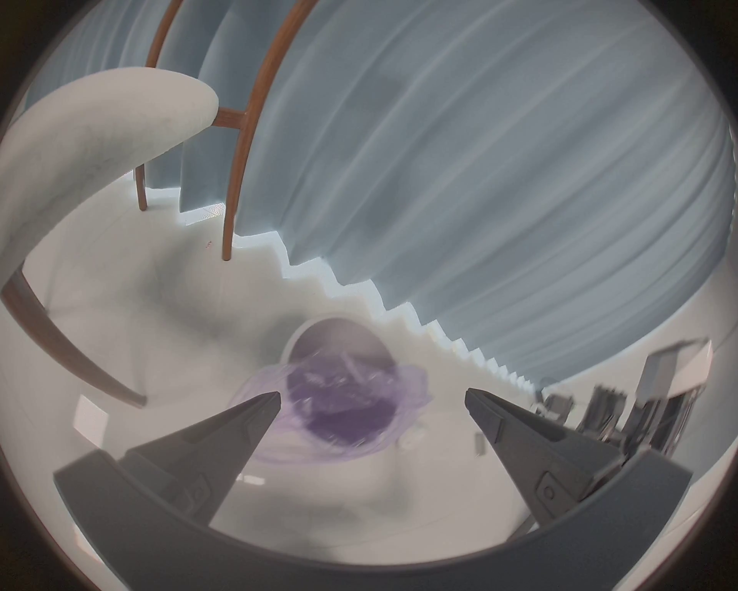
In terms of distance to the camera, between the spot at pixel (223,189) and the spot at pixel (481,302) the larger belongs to the spot at pixel (481,302).
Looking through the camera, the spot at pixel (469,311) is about 82.3 cm away.
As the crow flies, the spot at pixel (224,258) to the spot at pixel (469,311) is 93.5 cm.
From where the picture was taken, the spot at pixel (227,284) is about 47.2 cm away.
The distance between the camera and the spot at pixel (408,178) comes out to 43.5 cm.
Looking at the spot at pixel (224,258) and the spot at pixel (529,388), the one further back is the spot at pixel (529,388).
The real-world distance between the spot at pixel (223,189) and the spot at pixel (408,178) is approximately 55.1 cm.
